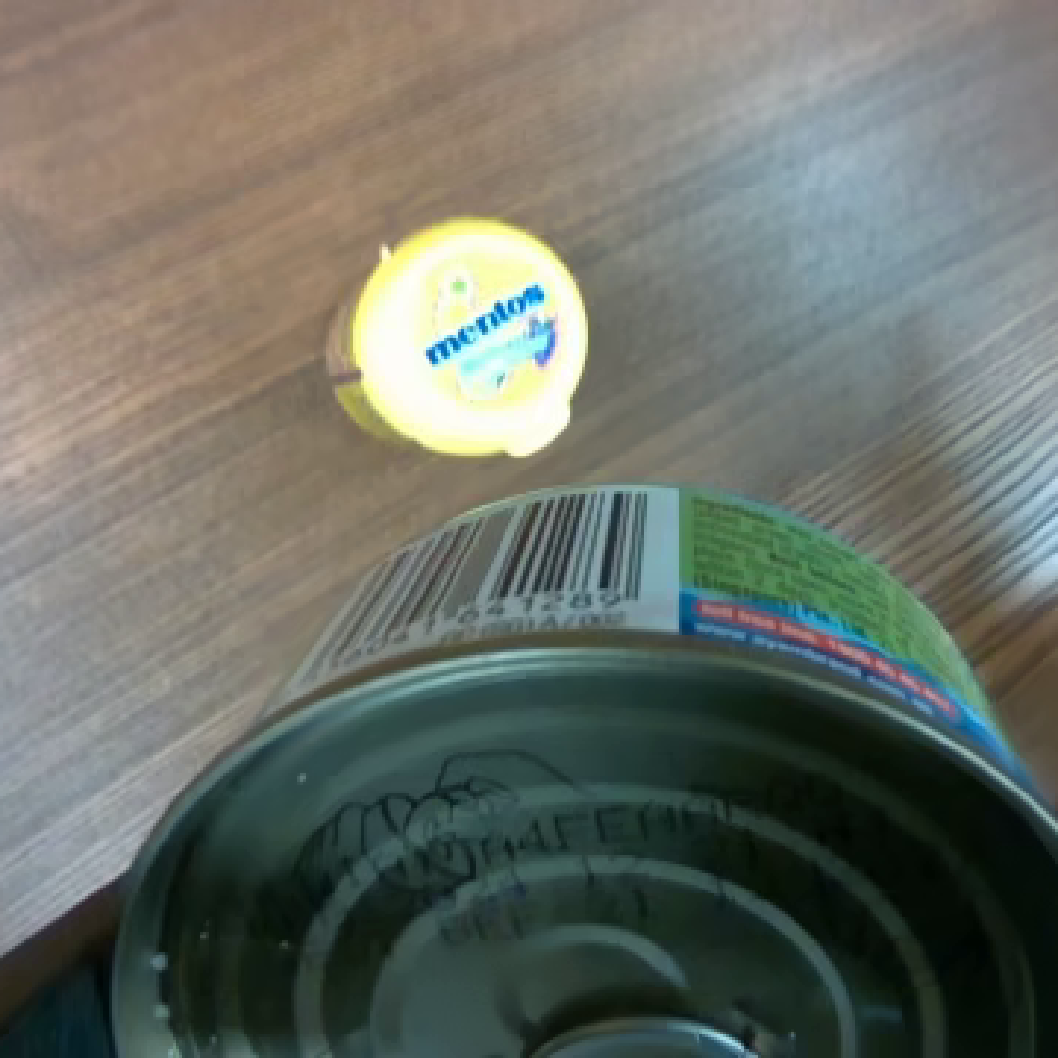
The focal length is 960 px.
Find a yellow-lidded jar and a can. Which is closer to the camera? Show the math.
Yellow-lidded jar: at (459, 336), depth ~ 22.3 cm
Can: at (624, 812), depth ~ 7.1 cm
Depths: 7.1 < 22.3
Closer: can
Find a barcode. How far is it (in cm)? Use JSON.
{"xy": [556, 545], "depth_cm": 7.6}
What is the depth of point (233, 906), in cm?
7.4
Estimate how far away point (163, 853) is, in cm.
6.9
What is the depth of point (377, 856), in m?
0.073
